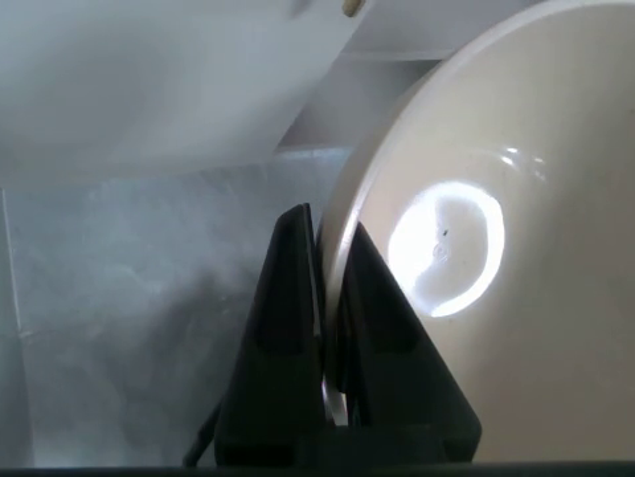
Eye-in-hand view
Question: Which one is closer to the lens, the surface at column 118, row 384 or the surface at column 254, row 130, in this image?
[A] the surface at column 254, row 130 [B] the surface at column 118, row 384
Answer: [A] the surface at column 254, row 130

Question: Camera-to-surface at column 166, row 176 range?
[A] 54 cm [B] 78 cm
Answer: [B] 78 cm

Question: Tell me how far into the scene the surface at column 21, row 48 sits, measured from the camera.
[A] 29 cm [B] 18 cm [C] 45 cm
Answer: [A] 29 cm

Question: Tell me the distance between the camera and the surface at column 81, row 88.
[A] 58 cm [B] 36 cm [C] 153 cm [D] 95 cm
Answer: [B] 36 cm

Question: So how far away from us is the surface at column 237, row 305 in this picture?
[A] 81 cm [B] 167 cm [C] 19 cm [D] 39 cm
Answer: [A] 81 cm

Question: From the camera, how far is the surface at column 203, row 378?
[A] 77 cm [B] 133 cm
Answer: [A] 77 cm

